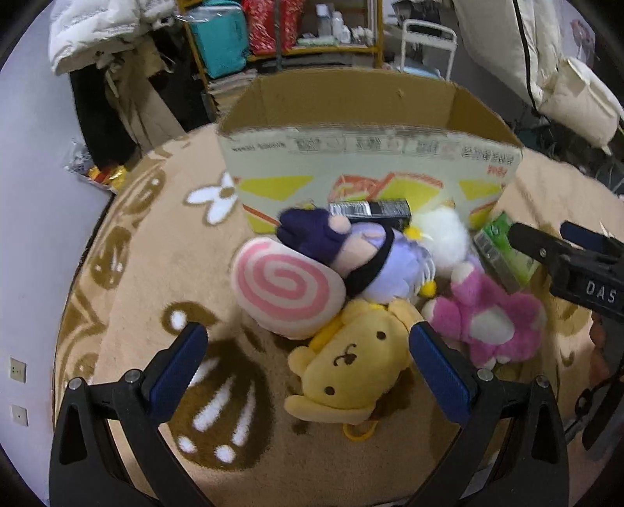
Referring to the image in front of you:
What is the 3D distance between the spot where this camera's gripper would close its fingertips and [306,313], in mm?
14

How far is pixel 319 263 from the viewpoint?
0.524ft

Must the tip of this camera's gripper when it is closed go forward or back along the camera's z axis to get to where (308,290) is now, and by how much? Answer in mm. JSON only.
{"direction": "forward", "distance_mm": 20}

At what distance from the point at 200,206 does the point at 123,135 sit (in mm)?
800

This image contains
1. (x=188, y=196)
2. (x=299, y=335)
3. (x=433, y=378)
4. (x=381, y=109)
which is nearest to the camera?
(x=433, y=378)

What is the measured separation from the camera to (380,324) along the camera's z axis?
14.5cm

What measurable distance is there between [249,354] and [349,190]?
151mm

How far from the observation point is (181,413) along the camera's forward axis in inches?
5.94

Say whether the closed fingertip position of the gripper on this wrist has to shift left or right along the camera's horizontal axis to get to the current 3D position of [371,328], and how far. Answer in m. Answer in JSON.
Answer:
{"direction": "right", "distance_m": 0.040}

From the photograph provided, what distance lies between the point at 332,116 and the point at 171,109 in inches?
35.72

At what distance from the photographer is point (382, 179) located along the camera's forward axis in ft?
0.556

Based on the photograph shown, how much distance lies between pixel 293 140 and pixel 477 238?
19.6cm

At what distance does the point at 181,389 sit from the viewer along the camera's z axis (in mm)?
72

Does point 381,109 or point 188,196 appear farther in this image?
point 188,196

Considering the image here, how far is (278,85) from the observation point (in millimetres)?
224

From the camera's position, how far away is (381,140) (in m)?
0.141

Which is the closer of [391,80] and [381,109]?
[391,80]

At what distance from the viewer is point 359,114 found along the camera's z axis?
0.823 feet

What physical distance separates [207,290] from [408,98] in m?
0.303

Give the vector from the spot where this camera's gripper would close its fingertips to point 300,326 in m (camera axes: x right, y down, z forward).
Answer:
(-0.005, 0.009, 0.012)

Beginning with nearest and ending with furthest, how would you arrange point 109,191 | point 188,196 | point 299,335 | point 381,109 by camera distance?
point 299,335 → point 381,109 → point 188,196 → point 109,191

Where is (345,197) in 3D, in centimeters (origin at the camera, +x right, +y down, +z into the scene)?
(2.9, -4.5, 18.4)

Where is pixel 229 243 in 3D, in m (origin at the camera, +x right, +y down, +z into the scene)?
(-0.078, -0.011, 0.226)

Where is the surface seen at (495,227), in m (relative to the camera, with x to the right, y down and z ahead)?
(0.182, -0.027, 0.182)

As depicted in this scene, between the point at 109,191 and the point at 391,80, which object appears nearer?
the point at 391,80

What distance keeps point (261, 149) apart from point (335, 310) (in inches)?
4.50

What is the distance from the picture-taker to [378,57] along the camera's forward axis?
64.5cm
